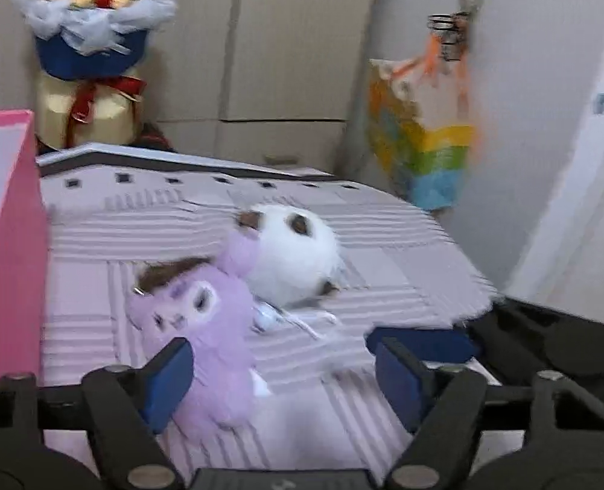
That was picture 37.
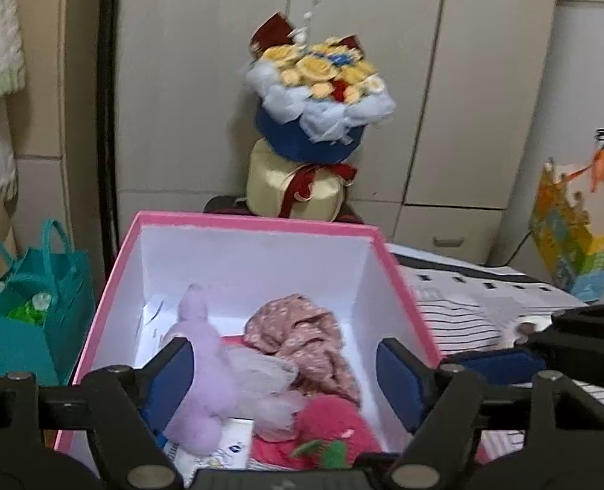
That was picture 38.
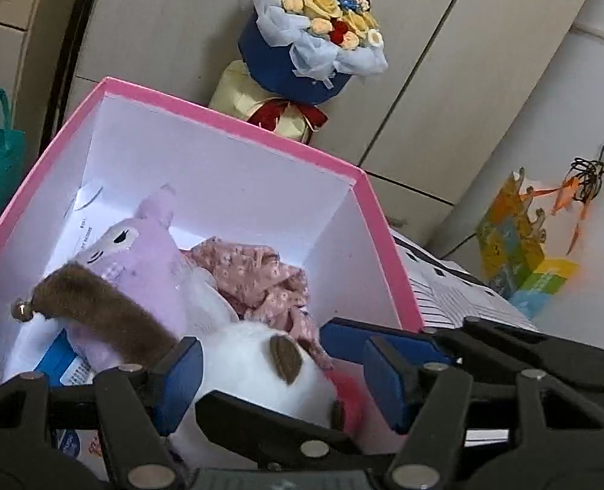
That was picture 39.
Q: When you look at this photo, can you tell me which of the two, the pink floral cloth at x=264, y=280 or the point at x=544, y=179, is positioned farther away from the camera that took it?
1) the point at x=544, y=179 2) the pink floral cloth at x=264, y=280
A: 1) the point at x=544, y=179
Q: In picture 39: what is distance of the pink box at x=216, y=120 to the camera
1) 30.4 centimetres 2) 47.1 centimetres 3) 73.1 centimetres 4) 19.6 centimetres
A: 1) 30.4 centimetres
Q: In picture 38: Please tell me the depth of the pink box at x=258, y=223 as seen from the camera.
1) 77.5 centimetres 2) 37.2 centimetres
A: 2) 37.2 centimetres
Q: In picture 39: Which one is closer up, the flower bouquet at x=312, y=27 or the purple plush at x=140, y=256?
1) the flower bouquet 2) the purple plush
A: 2) the purple plush
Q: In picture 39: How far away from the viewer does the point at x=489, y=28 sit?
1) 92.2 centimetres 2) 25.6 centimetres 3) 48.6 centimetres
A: 1) 92.2 centimetres
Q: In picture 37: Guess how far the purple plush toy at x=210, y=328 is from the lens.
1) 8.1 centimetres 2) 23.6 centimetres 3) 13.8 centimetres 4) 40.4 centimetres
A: 2) 23.6 centimetres
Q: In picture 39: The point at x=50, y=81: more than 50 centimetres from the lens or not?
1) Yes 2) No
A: 1) Yes
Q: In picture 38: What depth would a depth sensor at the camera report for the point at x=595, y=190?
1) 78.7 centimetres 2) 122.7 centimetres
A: 1) 78.7 centimetres
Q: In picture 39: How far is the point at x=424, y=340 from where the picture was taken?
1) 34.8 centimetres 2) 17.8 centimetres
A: 2) 17.8 centimetres
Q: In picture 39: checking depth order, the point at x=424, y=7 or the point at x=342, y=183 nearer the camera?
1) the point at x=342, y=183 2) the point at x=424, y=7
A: 1) the point at x=342, y=183
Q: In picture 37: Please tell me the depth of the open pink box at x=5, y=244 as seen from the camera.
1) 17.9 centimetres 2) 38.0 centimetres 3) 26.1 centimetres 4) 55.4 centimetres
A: 1) 17.9 centimetres
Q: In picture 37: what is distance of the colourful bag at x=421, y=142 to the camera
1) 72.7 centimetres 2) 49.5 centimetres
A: 1) 72.7 centimetres
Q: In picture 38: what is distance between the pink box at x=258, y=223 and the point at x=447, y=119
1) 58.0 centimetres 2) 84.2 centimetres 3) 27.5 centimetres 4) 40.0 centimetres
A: 2) 84.2 centimetres
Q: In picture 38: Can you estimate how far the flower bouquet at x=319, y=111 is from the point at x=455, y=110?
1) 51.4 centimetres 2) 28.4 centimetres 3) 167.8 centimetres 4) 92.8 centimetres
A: 1) 51.4 centimetres
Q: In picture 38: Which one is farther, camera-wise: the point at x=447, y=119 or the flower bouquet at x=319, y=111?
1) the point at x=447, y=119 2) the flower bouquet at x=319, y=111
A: 1) the point at x=447, y=119
